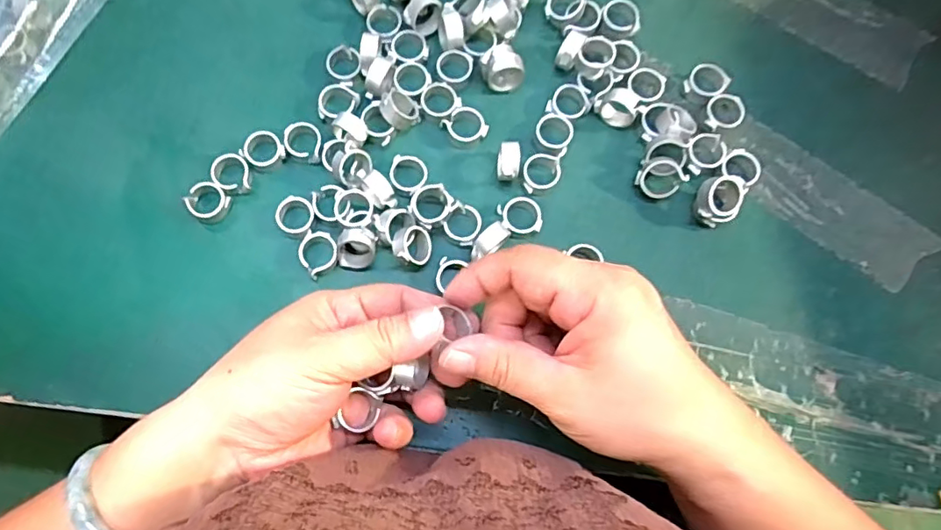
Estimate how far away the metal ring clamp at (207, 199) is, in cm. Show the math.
Edges: (190, 188), (224, 215)
Physical size: about 2.4 cm
Size in the image = sqrt((224 - 190)^2 + (215 - 188)^2) = 43 px
Focal length: about 550 px
Depth = focal length * physical size / size in the image = 550 * 2.4 / 43 = 30.7 cm
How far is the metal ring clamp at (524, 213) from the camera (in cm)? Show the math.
Edges: (497, 212), (542, 212)
Physical size: about 2.4 cm
Size in the image = 542 - 497 = 45 px
Depth = focal length * physical size / size in the image = 550 * 2.4 / 45 = 29.3 cm
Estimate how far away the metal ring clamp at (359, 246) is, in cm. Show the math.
Edges: (358, 227), (358, 270)
Physical size: about 2.3 cm
Size in the image = 270 - 227 = 43 px
Depth = focal length * physical size / size in the image = 550 * 2.3 / 43 = 29.4 cm
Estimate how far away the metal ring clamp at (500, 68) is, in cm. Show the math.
Edges: (502, 43), (502, 92)
Physical size: about 2.8 cm
Size in the image = 92 - 43 = 49 px
Depth = focal length * physical size / size in the image = 550 * 2.8 / 49 = 31.4 cm
